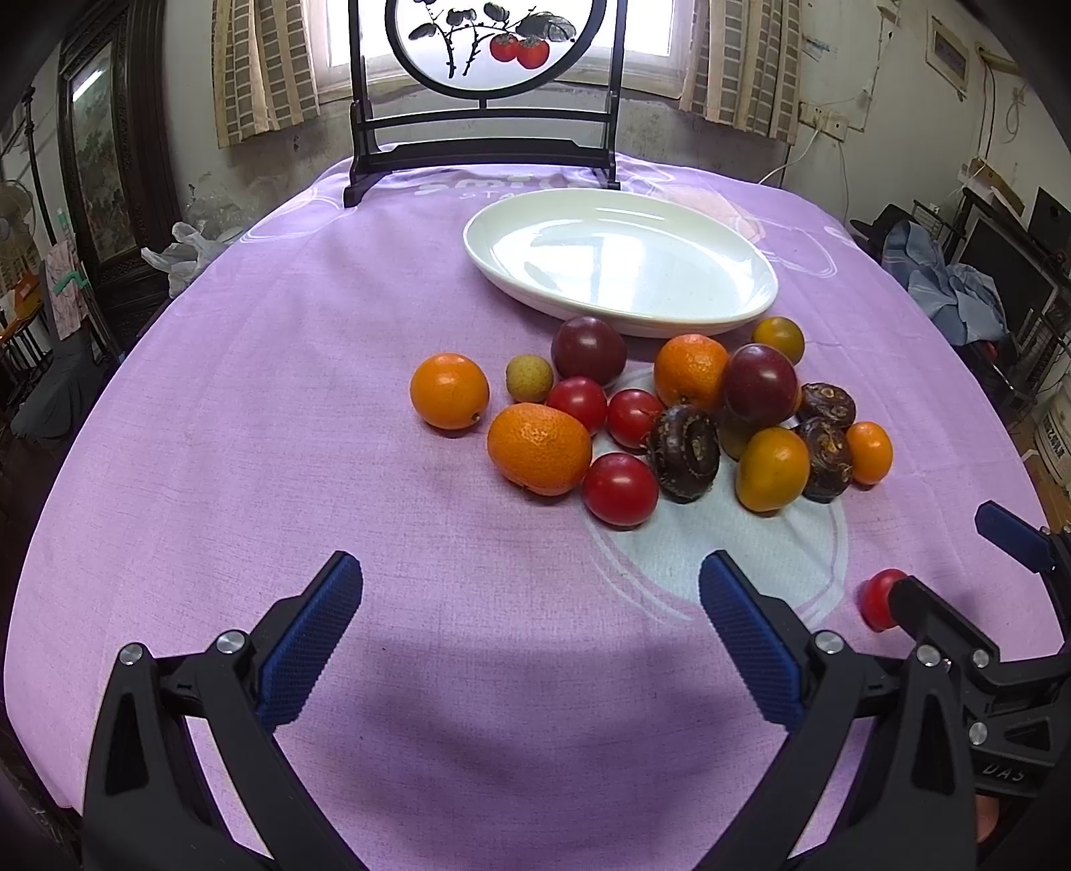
the orange fruit seen at (537, 445) vs the white plate, which is further away
Reply in plain English. Answer: The white plate, it's more distant.
How wide does the small red tomato seen at (619, 491) measure? Roughly is fine. Reply in plain English. Answer: Best guess: 32 millimeters.
30 millimeters wide hole, the orange fruit seen at (537, 445) pass or not
Return a boolean. Answer: False
how far the white plate seen at (656, 267) from the small red tomato seen at (619, 491)
Roughly is fine. Reply in plain English. Answer: Estimated: 236 millimeters.
